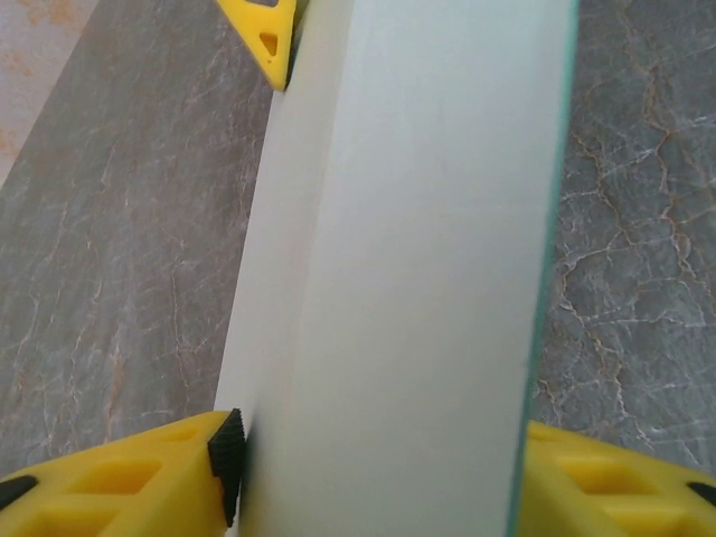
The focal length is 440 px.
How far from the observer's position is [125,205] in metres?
0.292

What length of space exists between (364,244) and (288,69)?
8.6 centimetres

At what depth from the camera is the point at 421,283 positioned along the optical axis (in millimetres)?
61

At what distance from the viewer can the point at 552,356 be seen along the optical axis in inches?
5.81

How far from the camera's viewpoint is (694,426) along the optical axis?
125mm

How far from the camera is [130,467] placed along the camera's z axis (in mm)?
71

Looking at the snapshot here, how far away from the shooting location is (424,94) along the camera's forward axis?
0.065 meters

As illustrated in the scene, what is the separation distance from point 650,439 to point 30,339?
0.338m

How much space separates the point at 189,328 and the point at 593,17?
9.27 inches

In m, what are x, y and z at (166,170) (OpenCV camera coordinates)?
(-0.121, -0.064, 0.285)

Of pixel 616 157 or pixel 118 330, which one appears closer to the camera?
pixel 616 157

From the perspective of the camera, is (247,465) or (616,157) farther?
(616,157)

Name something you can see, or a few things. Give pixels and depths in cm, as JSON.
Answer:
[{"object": "box", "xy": [414, 280], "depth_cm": 6.1}]

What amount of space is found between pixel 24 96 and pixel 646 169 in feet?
1.612

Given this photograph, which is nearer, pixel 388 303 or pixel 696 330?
pixel 388 303

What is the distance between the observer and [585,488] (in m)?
0.071

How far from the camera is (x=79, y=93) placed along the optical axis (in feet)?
1.267

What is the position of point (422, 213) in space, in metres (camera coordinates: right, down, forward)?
(0.010, -0.008, 0.062)
